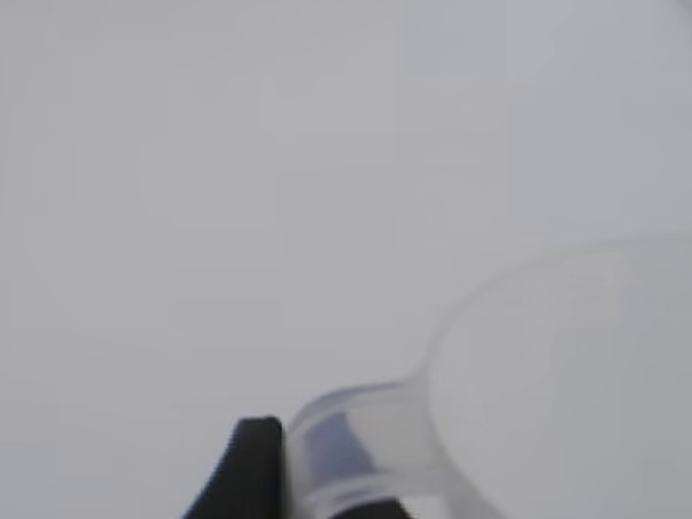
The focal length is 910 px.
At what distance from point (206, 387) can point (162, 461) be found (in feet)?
0.153

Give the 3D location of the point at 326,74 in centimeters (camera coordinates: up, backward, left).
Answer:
(12.5, -61.7, 1.3)

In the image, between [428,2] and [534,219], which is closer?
[534,219]

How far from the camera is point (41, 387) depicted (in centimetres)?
49.2

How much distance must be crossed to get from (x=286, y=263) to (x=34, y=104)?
0.224m

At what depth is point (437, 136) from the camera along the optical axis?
0.581 metres

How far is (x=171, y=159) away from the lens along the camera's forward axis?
580mm

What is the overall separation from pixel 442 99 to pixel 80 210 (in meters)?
0.243

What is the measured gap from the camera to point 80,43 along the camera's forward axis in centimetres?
64.7

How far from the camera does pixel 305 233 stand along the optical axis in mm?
543

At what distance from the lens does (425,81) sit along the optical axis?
0.608m

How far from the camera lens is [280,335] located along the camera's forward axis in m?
0.507

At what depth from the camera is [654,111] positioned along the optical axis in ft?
1.892

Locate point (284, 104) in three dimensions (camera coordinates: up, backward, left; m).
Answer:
(0.103, -0.603, 0.041)

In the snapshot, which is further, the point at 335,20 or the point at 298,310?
the point at 335,20

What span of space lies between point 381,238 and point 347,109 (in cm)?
10.5
